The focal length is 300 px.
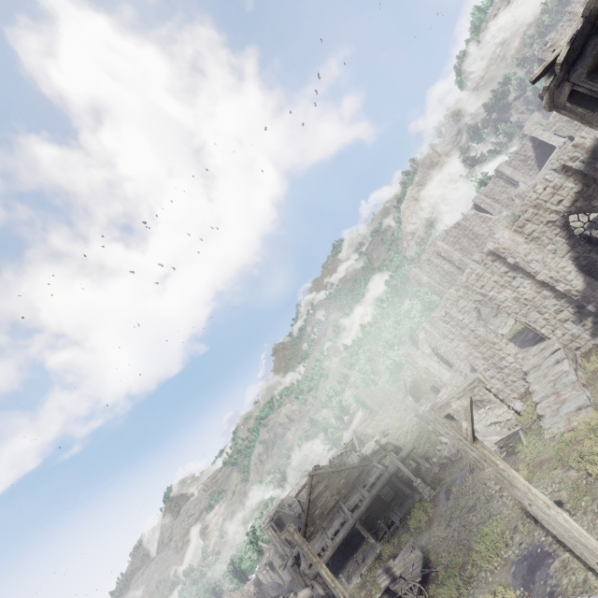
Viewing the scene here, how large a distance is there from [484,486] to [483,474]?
3.69 ft

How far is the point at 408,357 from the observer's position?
1143 inches

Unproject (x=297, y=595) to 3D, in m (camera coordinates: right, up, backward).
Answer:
(-0.08, -17.19, -17.33)

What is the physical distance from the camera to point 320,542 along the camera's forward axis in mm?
22016

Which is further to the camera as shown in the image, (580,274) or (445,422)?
(580,274)

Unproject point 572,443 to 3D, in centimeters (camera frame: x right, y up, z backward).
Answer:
(1163, -614, -1273)

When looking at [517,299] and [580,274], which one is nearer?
[580,274]

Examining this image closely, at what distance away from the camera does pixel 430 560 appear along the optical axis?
49.2 feet

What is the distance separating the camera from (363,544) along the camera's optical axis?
2259cm

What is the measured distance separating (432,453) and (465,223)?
25.9 m

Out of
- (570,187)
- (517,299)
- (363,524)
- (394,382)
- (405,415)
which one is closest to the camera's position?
(570,187)

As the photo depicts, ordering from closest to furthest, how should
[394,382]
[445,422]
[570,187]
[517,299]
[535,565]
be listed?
[445,422], [535,565], [570,187], [517,299], [394,382]

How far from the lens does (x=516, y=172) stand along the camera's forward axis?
125ft

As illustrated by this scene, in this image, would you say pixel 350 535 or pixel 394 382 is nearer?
pixel 350 535

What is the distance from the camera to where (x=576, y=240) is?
1522 cm

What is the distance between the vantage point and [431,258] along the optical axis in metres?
39.7

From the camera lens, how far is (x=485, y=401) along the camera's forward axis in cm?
2052

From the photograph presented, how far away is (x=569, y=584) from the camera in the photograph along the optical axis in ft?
27.8

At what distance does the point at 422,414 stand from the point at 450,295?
53.5 feet

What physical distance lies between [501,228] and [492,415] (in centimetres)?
1215

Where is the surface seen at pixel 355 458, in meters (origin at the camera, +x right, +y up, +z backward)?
(6.02, -16.98, -31.86)

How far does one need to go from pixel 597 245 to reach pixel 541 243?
10.3m

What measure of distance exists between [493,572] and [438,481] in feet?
35.4
